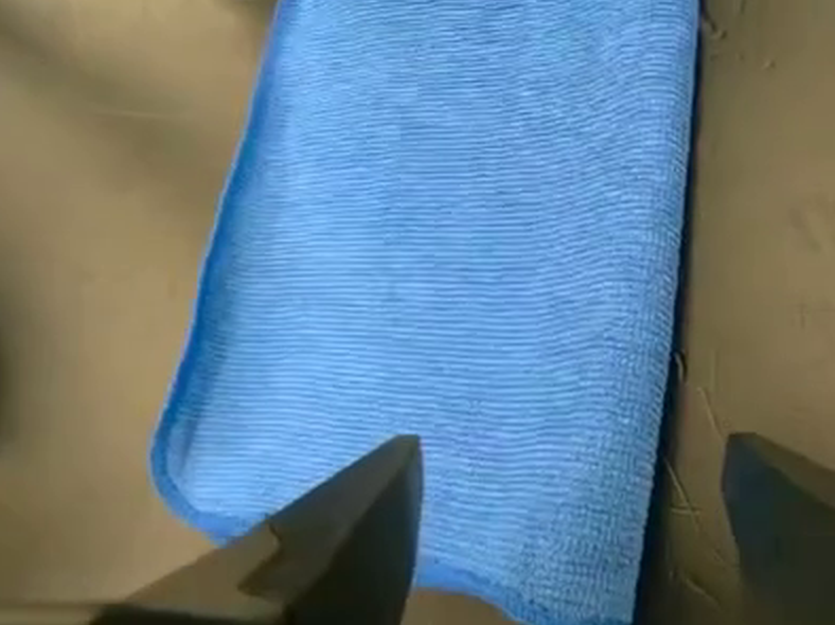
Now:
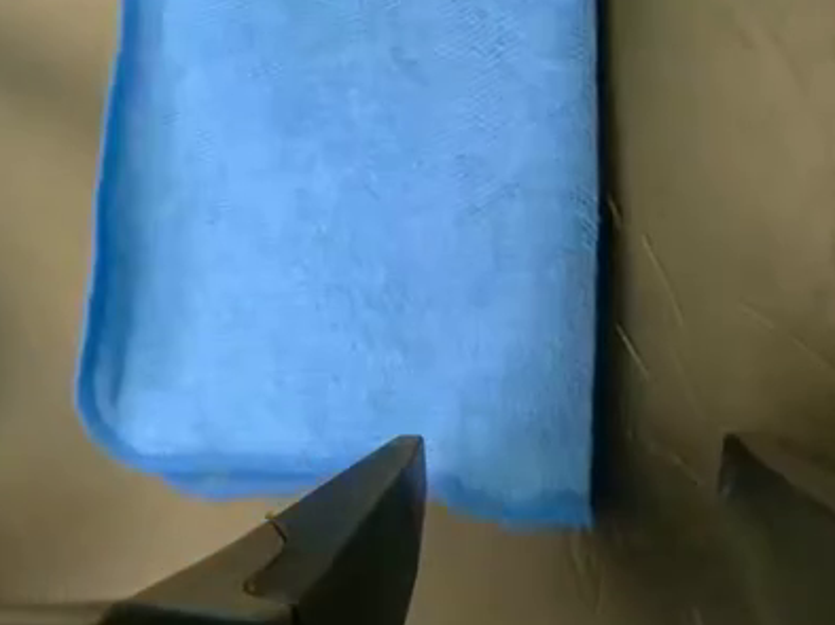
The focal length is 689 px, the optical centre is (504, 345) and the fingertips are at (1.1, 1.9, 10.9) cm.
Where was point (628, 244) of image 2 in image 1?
[688, 397]
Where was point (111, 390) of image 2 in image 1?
[182, 447]
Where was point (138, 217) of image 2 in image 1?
[237, 289]
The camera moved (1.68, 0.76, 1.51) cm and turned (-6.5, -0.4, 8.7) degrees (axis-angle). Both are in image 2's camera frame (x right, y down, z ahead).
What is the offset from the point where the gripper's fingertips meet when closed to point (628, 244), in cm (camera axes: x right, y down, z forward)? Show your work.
Match in image 1: (688, 397)
Lens distortion: small
Without the rotation = (688, 397) rotated by (6.5, 0.4, -8.7) degrees = (693, 290)
Parallax in x = 693 - 628 = 65 px
Pixels from centre = 693 - 504 = 189 px
Depth = (focal length × move right - pixels from centre × move ahead) / parallax = (689 × 1.68 - 189 × 1.51) / 65 = (1157.52 - 285.39) / 65 = 872.13 / 65 = 13.4 cm
Right of the camera = (x - centre x) × depth / focal length = (628 - 504) × 13.4 / 689 = 2.4 cm
Down from the camera = (y - centre y) × depth / focal length = (244 - 345) × 13.4 / 689 = -2.0 cm
Offset = (right, down, depth) - fingertips = (2.4, -2.0, 13.4) - (1.1, 1.9, 10.9) = (1.3, -3.9, 2.5) cm
Would closing now pinch that exact spot? no
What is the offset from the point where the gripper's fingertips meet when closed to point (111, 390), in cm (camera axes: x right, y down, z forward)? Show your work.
Match in image 1: (182, 447)
Lens distortion: small
Without the rotation = (182, 447) rotated by (6.5, 0.4, -8.7) degrees = (205, 414)
Parallax in x = 205 - 111 = 94 px
Pixels from centre = 205 - 504 = -299 px
Depth = (focal length × move right - pixels from centre × move ahead) / parallax = (689 × 1.68 - (-299) × 1.51) / 94 = (1157.52 - (-451.49)) / 94 = 1609.01 / 94 = 17.1 cm
Right of the camera = (x - centre x) × depth / focal length = (111 - 504) × 17.1 / 689 = -9.8 cm
Down from the camera = (y - centre y) × depth / focal length = (390 - 345) × 17.1 / 689 = 1.1 cm
Offset = (right, down, depth) - fingertips = (-9.8, 1.1, 17.1) - (1.1, 1.9, 10.9) = (-10.9, -0.8, 6.2) cm
Would closing now pinch that exact spot? no
